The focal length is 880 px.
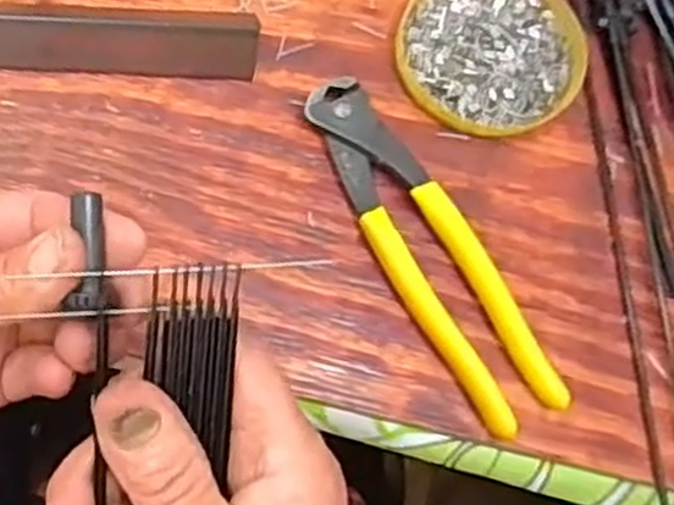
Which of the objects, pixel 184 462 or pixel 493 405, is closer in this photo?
pixel 184 462

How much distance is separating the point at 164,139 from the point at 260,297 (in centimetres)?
8.5

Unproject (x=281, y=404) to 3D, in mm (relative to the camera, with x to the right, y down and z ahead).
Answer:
(-18, 44, 270)

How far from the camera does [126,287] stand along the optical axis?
0.866 feet

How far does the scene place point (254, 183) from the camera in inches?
16.33

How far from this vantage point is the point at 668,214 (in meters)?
0.459

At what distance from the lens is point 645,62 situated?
0.474m

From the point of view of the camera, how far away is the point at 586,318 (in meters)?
0.436

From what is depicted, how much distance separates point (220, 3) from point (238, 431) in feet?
0.792

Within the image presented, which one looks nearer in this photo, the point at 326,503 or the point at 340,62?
the point at 326,503

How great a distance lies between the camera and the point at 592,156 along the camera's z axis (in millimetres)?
457

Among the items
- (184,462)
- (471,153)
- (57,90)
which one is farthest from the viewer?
(471,153)

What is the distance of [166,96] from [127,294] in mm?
174

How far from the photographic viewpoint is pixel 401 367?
16.27 inches

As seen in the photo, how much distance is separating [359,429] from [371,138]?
13.2 cm

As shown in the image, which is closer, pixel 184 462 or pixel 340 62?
pixel 184 462

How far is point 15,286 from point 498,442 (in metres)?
0.234

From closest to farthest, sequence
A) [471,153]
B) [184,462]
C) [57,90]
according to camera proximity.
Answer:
[184,462] < [57,90] < [471,153]

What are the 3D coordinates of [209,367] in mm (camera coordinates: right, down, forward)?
(-39, 34, 266)

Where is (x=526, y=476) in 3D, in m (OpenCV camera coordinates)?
(0.076, 0.097, 0.442)

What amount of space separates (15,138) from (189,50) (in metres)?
0.094

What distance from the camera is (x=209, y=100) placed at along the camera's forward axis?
0.417m

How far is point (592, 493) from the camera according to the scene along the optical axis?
0.452 metres
